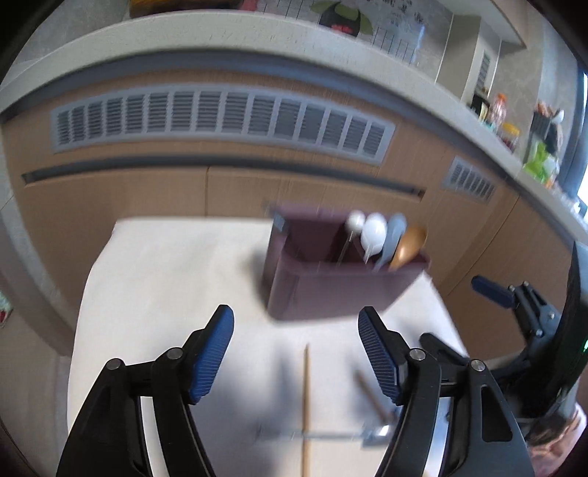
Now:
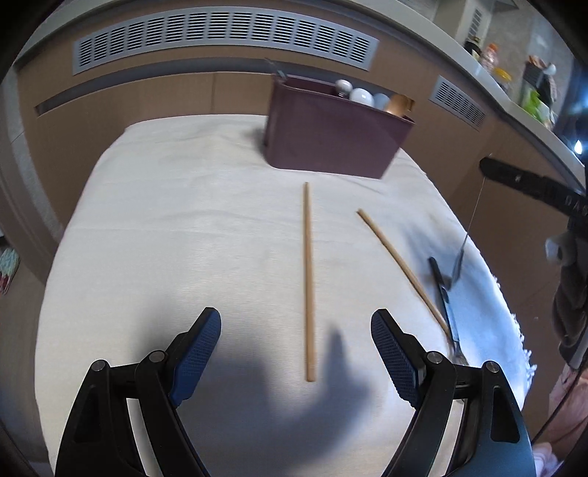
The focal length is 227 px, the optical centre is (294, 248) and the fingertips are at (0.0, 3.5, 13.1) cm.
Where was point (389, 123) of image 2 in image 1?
[403, 270]
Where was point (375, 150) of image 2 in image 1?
[384, 290]
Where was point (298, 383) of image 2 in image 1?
out of view
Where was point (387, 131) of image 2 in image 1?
[400, 276]
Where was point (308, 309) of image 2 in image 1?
[304, 472]
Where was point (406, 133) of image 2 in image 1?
[421, 272]
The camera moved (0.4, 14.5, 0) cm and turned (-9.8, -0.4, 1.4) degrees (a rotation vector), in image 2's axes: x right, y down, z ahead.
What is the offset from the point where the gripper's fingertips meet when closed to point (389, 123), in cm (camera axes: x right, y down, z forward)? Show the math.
In image 1: (403, 270)
Lens distortion: too large to triangulate
Depth ≈ 23.1 cm
Right of the camera ≈ 11.7 cm
Down from the camera ≈ -15.5 cm
Offset = (right, down, depth) - fingertips = (11.7, -15.5, 23.1) - (0.0, 3.5, 13.1) = (11.7, -19.0, 10.0) cm
Between the fingers? no
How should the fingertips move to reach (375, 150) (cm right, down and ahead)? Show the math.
In image 1: (384, 290)
Lens distortion: too large to triangulate
Depth ≈ 26.5 cm
Right of the camera ≈ 10.6 cm
Down from the camera ≈ -12.9 cm
Offset = (right, down, depth) - fingertips = (10.6, -12.9, 26.5) - (0.0, 3.5, 13.1) = (10.6, -16.4, 13.4) cm
Between the fingers? no
